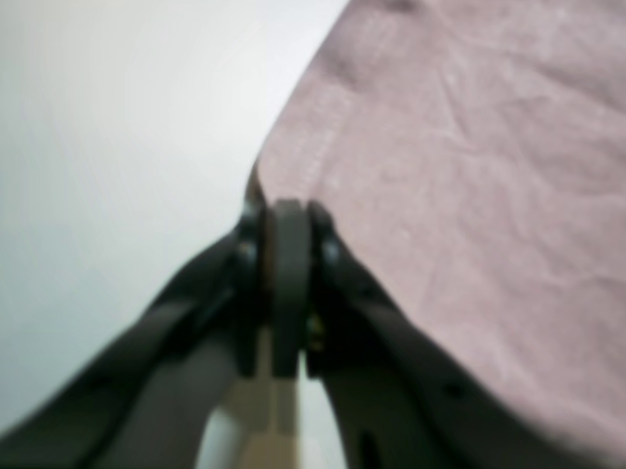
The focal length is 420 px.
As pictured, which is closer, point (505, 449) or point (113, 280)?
point (505, 449)

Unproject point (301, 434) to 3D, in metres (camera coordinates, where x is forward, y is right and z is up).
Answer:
(0.113, -0.003, -0.055)

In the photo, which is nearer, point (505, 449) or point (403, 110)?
point (505, 449)

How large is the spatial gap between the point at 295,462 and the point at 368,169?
0.285 feet

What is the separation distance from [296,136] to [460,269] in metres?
0.065

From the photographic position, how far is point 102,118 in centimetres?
10.8

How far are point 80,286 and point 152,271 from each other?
0.060 ft

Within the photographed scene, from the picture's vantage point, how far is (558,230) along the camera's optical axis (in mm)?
142

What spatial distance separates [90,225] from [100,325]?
0.086 feet

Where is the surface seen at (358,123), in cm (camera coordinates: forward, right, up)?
(13.1, 1.3, 3.4)

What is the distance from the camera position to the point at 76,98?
0.107 metres

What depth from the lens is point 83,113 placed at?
10.7 cm

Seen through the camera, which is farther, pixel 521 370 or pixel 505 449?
pixel 521 370

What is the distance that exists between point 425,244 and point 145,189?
8.3 cm

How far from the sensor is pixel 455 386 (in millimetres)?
65

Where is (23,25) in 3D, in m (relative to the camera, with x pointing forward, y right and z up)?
(0.106, -0.076, 0.055)

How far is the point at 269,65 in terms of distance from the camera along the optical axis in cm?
12.0

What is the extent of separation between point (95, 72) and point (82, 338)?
70 millimetres

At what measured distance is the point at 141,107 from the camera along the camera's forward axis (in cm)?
11.1

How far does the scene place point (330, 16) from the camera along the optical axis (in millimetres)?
126

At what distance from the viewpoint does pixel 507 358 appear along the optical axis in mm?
133
